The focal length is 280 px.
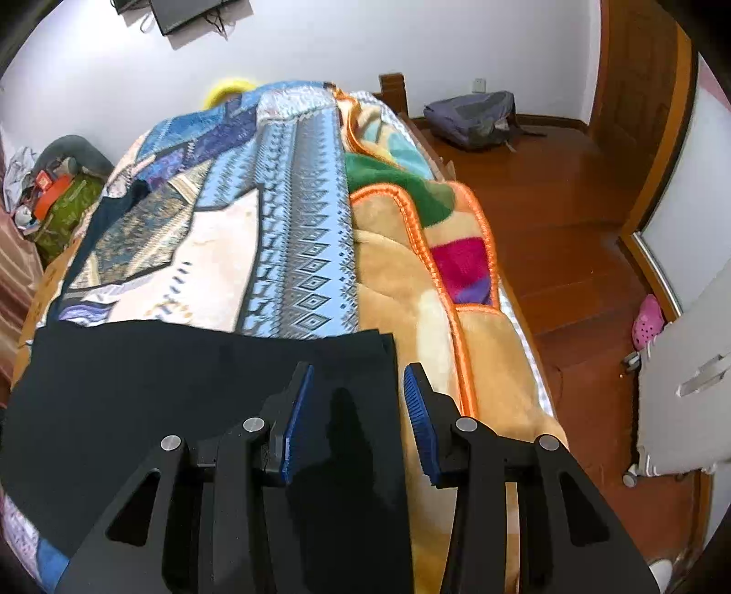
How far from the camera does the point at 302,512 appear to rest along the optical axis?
0.345 feet

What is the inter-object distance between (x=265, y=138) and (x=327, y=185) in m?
0.14

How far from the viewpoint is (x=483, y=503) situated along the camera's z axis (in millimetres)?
46

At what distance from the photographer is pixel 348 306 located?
180 millimetres

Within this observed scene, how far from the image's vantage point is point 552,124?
3.907 feet

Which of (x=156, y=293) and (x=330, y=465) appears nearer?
(x=330, y=465)

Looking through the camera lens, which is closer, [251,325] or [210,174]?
[251,325]

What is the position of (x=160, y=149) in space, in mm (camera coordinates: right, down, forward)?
(-452, -354, 458)

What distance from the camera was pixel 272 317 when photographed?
190 millimetres

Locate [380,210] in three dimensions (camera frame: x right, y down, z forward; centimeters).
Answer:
(1.8, -7.1, 20.9)

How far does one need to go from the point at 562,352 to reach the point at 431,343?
0.70 metres

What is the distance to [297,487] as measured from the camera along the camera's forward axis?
0.369 ft

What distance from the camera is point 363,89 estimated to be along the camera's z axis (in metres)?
1.09

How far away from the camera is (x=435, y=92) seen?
111.9 centimetres

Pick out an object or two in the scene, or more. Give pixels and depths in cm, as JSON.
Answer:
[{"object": "orange-trimmed blanket", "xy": [411, 283], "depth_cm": 18.6}]

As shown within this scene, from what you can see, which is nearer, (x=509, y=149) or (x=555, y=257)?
(x=555, y=257)

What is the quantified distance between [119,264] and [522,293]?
91.1cm

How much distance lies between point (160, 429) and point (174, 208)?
0.26 metres
